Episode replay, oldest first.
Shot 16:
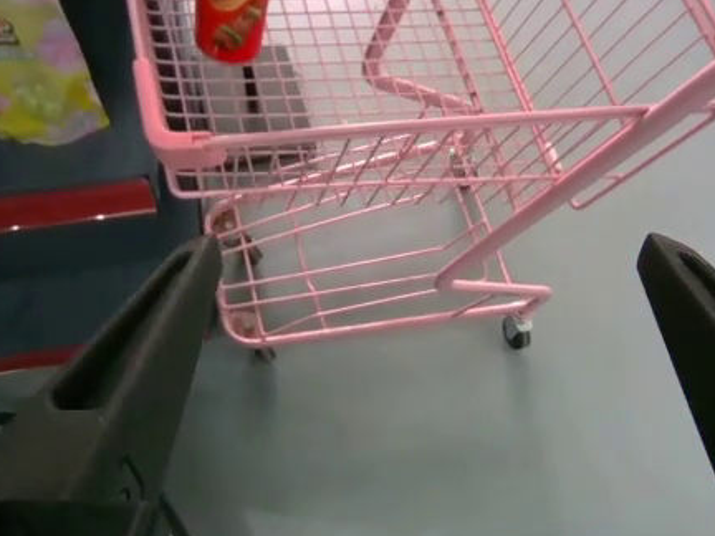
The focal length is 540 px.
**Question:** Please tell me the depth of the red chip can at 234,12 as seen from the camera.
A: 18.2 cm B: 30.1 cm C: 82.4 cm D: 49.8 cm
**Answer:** D: 49.8 cm

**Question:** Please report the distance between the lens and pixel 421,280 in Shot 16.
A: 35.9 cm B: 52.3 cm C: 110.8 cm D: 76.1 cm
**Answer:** C: 110.8 cm

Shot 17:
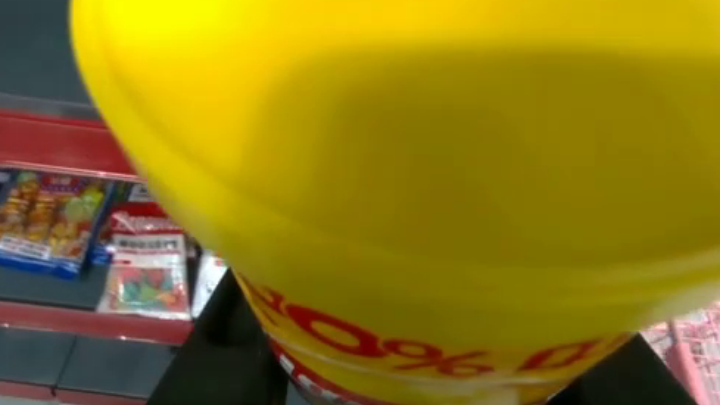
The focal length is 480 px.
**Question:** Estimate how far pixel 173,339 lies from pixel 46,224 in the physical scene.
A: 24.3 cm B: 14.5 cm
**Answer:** A: 24.3 cm

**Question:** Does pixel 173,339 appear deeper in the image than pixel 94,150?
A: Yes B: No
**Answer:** A: Yes

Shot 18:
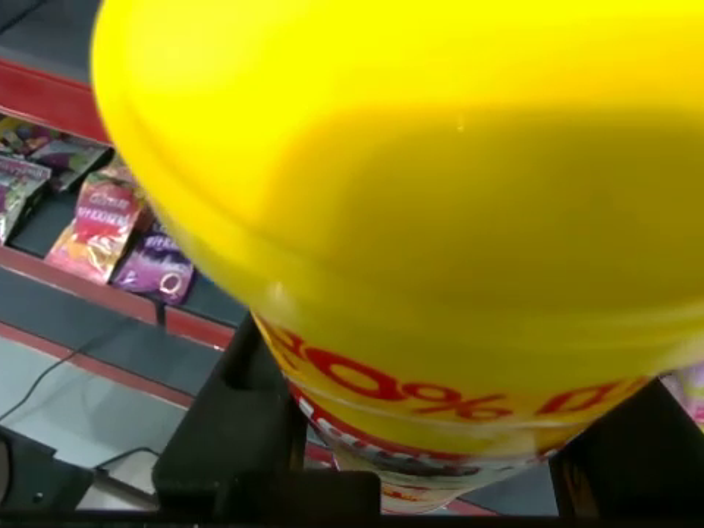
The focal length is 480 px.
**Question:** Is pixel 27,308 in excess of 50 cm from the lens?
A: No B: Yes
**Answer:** B: Yes

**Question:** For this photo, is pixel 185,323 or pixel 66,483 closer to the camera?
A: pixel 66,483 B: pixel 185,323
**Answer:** A: pixel 66,483

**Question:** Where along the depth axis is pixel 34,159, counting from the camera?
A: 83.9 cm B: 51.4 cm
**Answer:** A: 83.9 cm

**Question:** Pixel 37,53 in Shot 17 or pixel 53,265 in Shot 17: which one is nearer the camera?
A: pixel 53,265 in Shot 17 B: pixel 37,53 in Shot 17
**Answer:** B: pixel 37,53 in Shot 17

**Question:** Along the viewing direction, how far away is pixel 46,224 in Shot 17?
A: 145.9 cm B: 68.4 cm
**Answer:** B: 68.4 cm

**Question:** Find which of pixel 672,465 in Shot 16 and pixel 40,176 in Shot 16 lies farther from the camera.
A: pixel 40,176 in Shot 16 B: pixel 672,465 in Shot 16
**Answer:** B: pixel 672,465 in Shot 16

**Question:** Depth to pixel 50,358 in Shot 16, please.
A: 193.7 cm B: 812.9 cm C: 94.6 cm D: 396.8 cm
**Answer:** C: 94.6 cm

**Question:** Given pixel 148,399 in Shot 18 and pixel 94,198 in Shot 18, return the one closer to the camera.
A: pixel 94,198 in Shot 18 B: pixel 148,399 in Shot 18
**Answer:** A: pixel 94,198 in Shot 18

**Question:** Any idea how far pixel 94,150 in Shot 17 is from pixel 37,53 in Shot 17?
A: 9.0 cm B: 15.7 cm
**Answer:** A: 9.0 cm

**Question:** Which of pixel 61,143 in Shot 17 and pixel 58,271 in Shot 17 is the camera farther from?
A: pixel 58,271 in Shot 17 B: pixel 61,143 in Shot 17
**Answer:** A: pixel 58,271 in Shot 17

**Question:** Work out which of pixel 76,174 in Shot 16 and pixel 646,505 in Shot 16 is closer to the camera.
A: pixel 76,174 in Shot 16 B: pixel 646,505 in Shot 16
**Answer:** A: pixel 76,174 in Shot 16

